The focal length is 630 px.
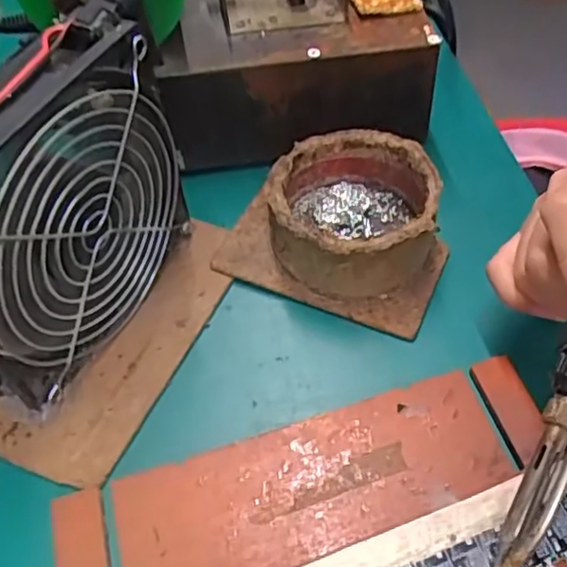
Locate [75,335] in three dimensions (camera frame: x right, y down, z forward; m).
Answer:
(-0.086, 0.022, 0.277)

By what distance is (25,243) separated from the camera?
9.00 inches

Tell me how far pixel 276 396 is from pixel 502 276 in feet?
0.372

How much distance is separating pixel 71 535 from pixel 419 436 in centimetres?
14.1

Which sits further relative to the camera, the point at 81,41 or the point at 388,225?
the point at 388,225

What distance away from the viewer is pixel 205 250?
13.10 inches

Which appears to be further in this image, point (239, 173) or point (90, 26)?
point (239, 173)

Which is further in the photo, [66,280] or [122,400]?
[122,400]

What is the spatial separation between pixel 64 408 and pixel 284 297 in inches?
4.32

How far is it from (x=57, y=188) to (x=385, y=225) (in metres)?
0.169

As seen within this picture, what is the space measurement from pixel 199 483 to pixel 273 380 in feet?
0.186

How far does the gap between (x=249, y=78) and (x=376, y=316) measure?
13.6 cm

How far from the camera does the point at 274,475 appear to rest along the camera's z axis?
259mm

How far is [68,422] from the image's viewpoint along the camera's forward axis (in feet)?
0.930

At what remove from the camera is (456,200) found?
354mm

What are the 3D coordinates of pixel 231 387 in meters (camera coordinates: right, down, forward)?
(-0.022, 0.047, 0.291)

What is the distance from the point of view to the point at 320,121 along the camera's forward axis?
0.354 meters

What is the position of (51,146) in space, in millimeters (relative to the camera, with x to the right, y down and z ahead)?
(-78, -47, 227)

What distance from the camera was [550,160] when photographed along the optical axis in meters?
0.643

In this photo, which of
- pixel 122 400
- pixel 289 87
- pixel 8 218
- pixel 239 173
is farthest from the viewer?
pixel 239 173

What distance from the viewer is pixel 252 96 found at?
333 millimetres

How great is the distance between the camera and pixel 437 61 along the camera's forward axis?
0.333 metres

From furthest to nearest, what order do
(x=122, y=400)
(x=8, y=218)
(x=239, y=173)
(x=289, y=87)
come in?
(x=239, y=173) > (x=289, y=87) > (x=122, y=400) > (x=8, y=218)
